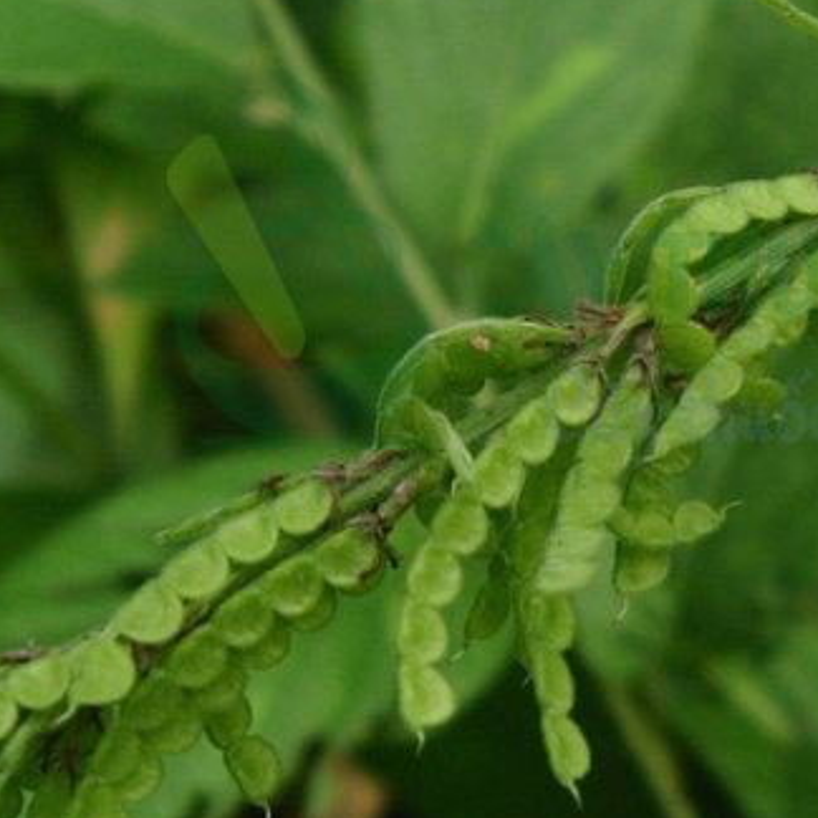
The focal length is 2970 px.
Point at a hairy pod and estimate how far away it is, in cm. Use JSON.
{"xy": [715, 228], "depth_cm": 17.3}
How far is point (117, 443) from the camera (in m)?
0.373
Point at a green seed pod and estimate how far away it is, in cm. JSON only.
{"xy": [594, 486], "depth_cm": 17.2}
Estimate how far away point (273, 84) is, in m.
0.325
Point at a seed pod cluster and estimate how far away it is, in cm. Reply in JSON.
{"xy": [77, 735], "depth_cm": 17.6}
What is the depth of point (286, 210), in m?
0.353
